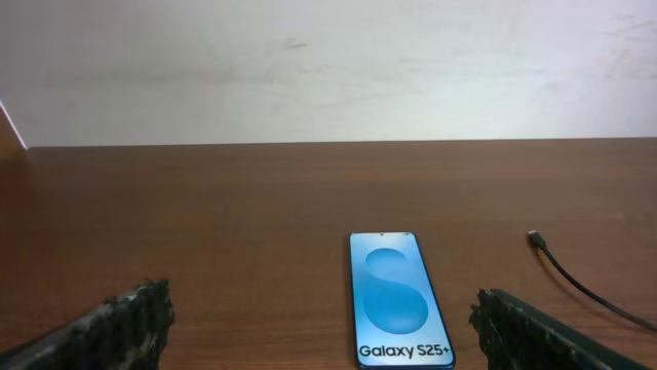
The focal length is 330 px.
Input: Report the distance the phone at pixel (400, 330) lies ahead of the fingertips along the gripper's heading. Tell me briefly.
Output: That'd be 4.9 inches.
Input: which way in the cam pic up or down so the jaws face the phone
Tell me briefly.
Output: Down in the wrist-cam view.
Input: The phone right of the gripper? Yes or no?
Output: Yes.
